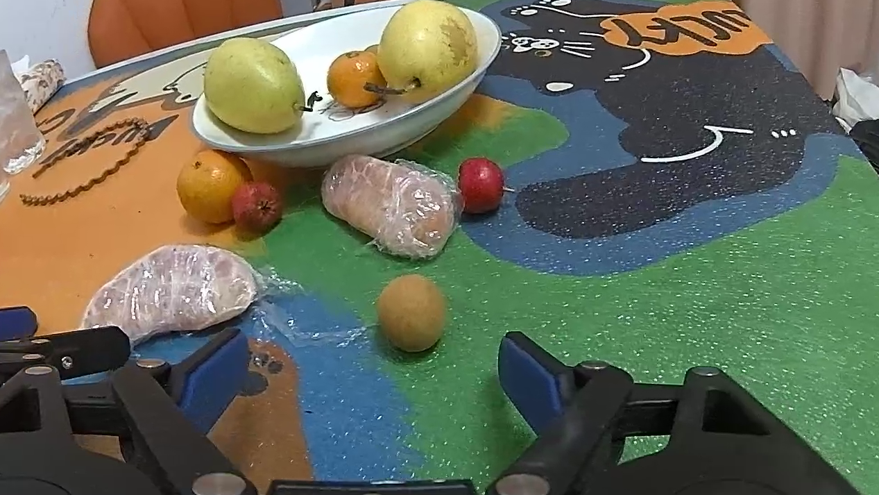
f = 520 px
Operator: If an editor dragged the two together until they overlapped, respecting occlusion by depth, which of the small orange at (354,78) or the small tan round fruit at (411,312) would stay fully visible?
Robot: The small tan round fruit.
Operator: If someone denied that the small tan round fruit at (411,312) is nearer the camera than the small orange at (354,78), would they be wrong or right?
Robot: Wrong.
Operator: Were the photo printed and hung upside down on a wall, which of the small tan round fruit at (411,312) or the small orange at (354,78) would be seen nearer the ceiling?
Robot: The small tan round fruit.
